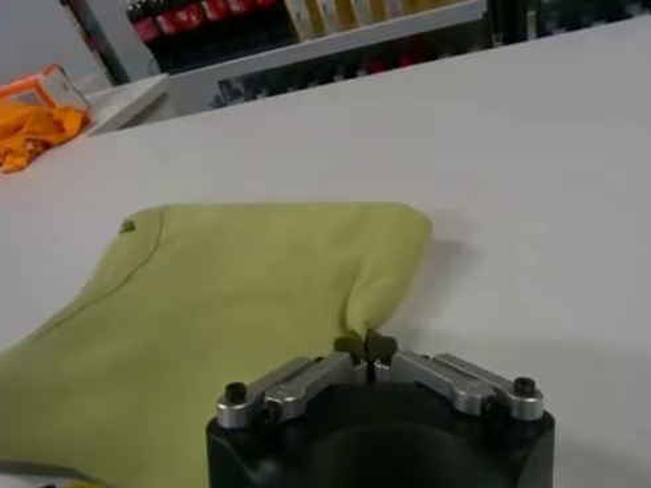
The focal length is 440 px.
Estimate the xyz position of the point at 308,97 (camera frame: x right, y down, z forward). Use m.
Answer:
(-0.020, -0.179, 0.541)

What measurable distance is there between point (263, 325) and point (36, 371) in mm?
151

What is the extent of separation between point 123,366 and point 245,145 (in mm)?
294

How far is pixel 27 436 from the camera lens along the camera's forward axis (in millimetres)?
253

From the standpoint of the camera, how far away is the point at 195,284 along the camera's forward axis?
1.031 ft

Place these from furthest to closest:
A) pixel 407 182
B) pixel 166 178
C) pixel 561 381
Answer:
pixel 166 178 → pixel 407 182 → pixel 561 381

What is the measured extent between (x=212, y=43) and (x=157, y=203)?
2.708 feet

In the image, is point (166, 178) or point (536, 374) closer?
point (536, 374)

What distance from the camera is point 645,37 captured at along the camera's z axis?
1.258ft

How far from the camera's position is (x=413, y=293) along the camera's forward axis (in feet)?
0.837

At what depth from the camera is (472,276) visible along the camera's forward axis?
0.817 feet

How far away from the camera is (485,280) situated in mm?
243

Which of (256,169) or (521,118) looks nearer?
(521,118)

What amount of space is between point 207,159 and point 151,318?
25.0 centimetres

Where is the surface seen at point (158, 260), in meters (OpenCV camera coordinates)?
(-0.129, 0.013, 0.351)

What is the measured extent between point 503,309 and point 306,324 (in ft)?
0.352

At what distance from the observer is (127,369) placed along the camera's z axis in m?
0.267

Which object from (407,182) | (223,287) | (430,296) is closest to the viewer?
(430,296)

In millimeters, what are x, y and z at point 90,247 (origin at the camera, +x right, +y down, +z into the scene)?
(-226, 3, 439)

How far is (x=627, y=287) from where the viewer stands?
0.209 metres

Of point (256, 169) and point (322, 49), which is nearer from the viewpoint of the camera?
point (256, 169)

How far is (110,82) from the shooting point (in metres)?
1.174
